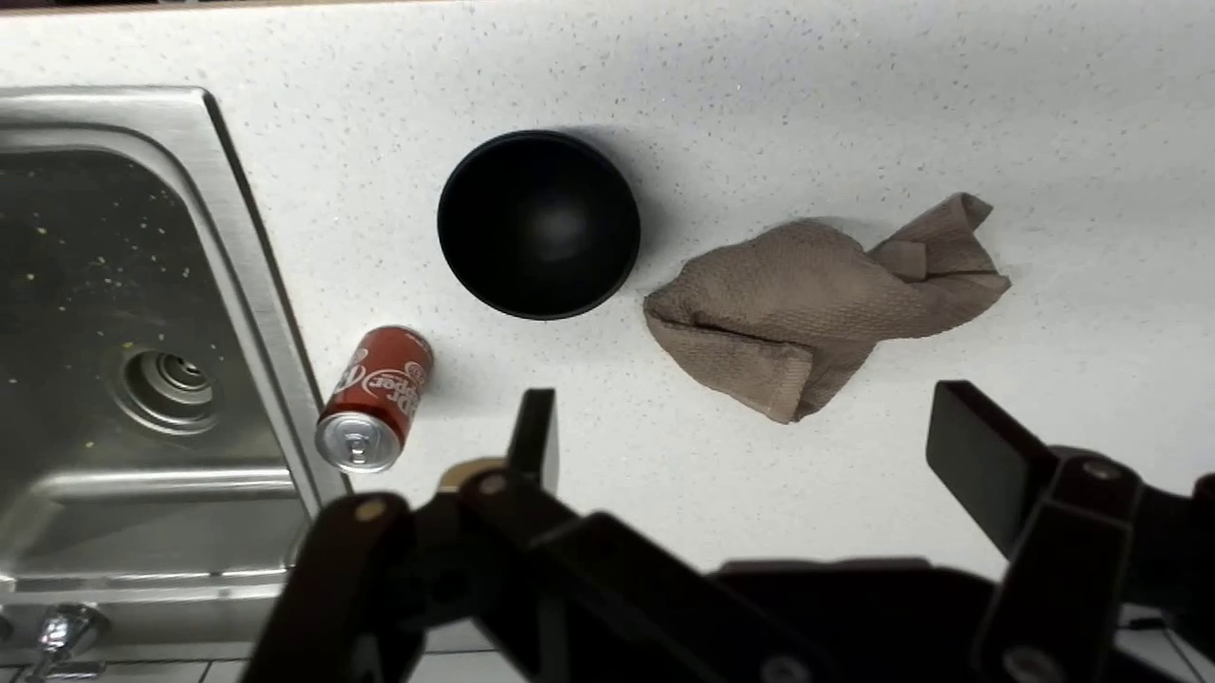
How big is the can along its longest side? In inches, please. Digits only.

4.4

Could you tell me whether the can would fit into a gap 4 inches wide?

Yes

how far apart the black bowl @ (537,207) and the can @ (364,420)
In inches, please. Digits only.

7.2

